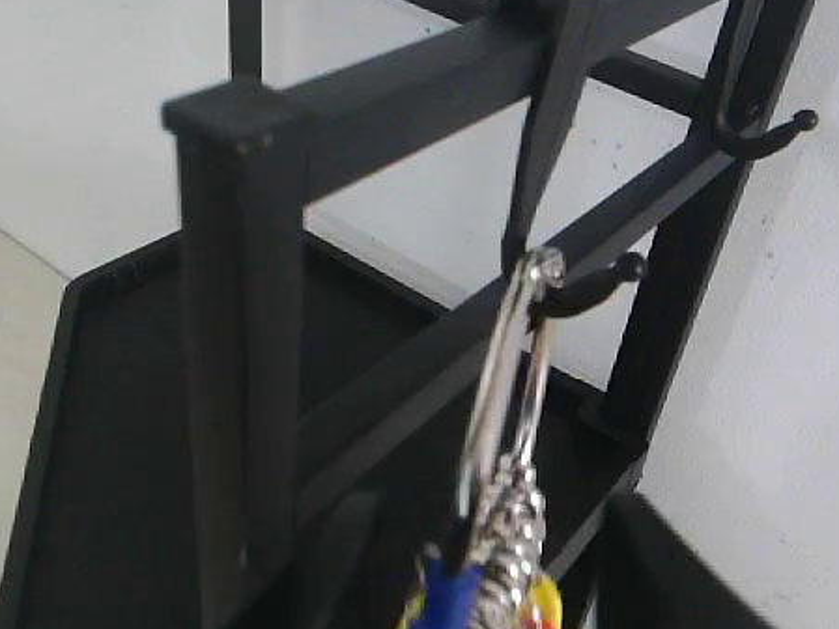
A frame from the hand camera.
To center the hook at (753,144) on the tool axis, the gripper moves 2.5 inches to the right and 1.2 inches up.
